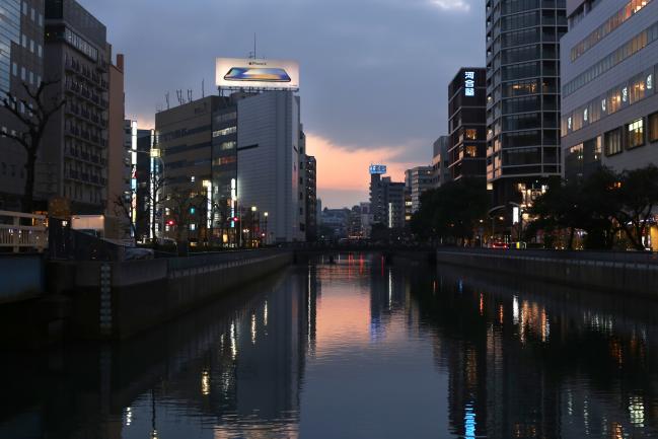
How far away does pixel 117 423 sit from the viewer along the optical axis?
19953mm

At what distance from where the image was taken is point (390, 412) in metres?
20.9

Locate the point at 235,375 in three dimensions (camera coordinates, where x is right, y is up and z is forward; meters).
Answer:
(-3.18, -5.32, 26.56)

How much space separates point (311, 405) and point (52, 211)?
24509 mm

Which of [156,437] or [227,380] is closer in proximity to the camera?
[156,437]

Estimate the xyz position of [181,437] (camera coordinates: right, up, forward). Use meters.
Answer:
(-3.42, -5.07, 18.16)

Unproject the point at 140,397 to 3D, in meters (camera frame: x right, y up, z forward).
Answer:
(-5.59, -5.29, 23.11)

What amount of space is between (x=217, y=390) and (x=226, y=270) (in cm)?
4308

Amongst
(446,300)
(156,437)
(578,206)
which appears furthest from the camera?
(578,206)

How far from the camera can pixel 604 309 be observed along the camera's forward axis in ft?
166

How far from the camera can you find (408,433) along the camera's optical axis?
18.4 metres

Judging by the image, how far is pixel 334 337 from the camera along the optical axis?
3809 cm

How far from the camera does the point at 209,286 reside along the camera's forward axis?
56531 mm

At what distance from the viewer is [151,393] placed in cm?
2367

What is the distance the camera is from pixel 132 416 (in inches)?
814

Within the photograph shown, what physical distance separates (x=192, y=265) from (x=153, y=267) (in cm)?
1155

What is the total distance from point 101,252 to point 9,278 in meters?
6.76

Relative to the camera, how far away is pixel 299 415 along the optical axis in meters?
20.3

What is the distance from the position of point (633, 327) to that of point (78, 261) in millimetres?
27594

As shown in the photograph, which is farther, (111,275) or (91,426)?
(111,275)

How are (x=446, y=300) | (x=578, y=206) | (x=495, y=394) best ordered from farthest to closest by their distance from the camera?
(x=578, y=206) → (x=446, y=300) → (x=495, y=394)

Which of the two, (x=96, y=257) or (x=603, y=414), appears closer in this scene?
(x=603, y=414)

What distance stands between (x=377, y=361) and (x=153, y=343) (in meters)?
10.3
